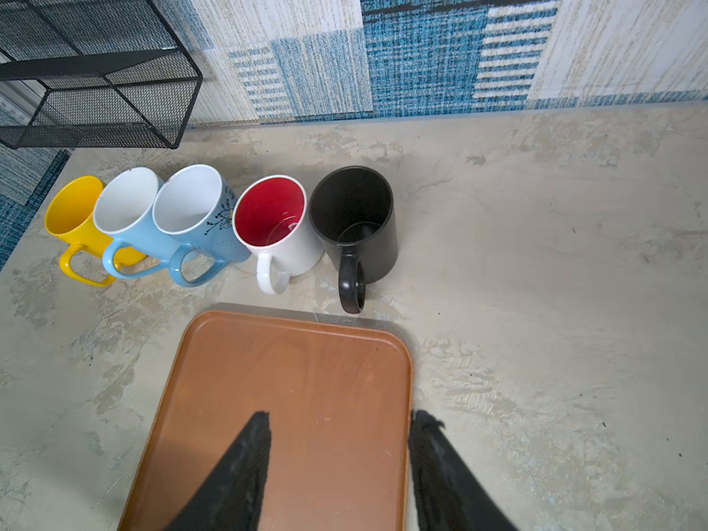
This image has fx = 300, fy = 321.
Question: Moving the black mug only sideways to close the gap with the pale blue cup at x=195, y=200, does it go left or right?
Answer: Left

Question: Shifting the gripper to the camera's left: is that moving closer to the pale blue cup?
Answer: Yes

